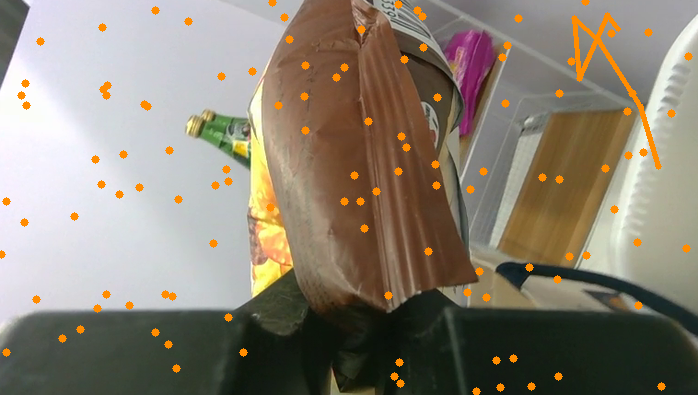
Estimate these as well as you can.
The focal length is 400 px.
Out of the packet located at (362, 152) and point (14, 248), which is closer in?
the packet located at (362, 152)
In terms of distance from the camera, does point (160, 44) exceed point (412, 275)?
yes
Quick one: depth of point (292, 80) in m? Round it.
roughly 0.11 m
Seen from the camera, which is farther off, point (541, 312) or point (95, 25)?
point (95, 25)
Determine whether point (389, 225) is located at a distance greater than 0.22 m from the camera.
no
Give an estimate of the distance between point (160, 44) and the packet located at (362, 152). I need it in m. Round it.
roughly 0.75 m
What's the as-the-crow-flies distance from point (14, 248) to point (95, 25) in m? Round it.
roughly 0.40 m
